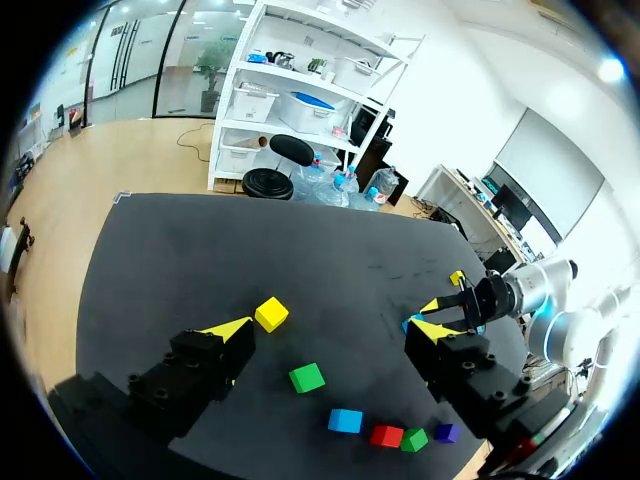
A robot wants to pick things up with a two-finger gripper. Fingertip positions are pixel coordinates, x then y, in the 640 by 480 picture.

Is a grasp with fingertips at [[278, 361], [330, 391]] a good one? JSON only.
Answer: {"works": true}

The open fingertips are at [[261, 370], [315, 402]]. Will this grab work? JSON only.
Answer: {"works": false, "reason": "slips"}

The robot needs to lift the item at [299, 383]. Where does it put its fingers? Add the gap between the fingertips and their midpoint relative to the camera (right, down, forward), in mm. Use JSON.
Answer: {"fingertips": [[285, 386], [321, 372]], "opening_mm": 52, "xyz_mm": [-32, 167, 222]}

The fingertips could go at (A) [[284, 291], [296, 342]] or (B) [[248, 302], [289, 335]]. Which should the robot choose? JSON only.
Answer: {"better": "B", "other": "slips"}

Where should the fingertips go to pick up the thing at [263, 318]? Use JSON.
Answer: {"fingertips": [[256, 304], [283, 331]]}

